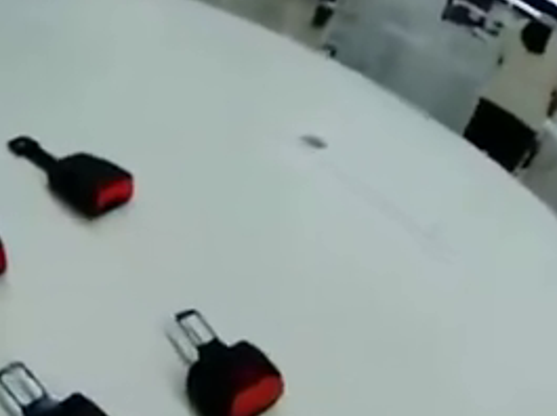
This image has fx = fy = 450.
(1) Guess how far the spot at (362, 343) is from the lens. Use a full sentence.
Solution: The spot at (362, 343) is at a depth of 34.6 cm.
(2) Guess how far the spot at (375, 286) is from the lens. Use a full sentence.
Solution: The spot at (375, 286) is at a depth of 41.4 cm.
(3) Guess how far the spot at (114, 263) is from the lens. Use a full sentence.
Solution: The spot at (114, 263) is at a depth of 31.5 cm.
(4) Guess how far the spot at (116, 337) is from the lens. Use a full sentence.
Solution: The spot at (116, 337) is at a depth of 26.2 cm.
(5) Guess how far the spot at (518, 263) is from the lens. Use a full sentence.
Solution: The spot at (518, 263) is at a depth of 60.6 cm.
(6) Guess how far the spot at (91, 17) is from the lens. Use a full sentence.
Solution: The spot at (91, 17) is at a depth of 90.3 cm.
